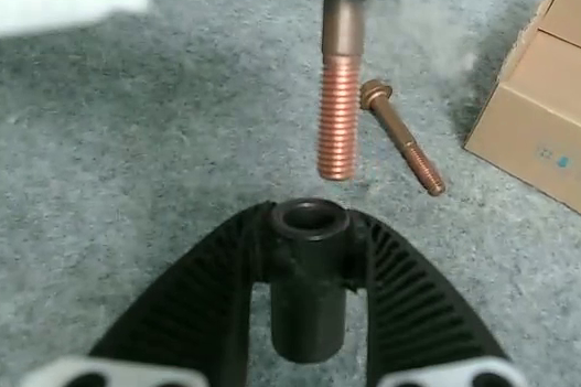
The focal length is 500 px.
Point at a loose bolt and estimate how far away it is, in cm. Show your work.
Location: (402, 137)
Edges: (367, 81), (429, 193)
Size in the image = √((429 − 367)² + (193 − 81)²) = 128 px
Physical size ≈ 7.2 cm
Depth = focal length × physical size ÷ size in the image = 500 × 7.2 ÷ 128 = 28.1 cm
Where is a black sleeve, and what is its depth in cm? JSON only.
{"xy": [307, 283], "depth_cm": 10.9}
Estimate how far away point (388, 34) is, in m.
0.34
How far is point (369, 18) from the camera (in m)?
0.35
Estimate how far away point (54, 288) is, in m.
0.20
